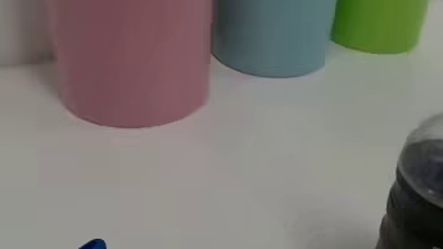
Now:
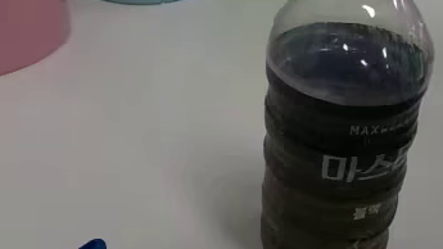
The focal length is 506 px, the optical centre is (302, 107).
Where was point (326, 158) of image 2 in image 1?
out of view
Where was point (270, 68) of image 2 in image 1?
[401, 174]
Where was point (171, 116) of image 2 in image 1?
[289, 182]
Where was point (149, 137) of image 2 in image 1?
[272, 198]
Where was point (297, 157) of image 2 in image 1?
[411, 243]
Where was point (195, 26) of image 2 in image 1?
[309, 102]
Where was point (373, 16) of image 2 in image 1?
out of view
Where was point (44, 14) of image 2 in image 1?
[195, 81]
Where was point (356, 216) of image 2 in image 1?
out of view
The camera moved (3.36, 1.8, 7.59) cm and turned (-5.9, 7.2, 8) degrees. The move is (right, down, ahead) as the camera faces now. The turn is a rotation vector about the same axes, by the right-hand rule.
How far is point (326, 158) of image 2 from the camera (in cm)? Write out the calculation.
Same point in image 1: out of view, so can't triangulate
Estimated depth ≈ 20.2 cm
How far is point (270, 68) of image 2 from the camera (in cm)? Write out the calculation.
Same point in image 1: (401, 174)
Lens distortion: small
With the camera's turn undone = (401, 174) rotated by (5.9, -7.2, -8) degrees = (340, 111)
Shift in x = 340 - 270 = 70 px
Pixels from centre = 340 - 302 = 38 px
Depth = (focal length × move right - pixels from centre × move ahead) / shift = (506 × 3.36 - 38 × 7.59) / 70 = (1700.16 - 288.42) / 70 = 1411.74 / 70 = 20.2 cm
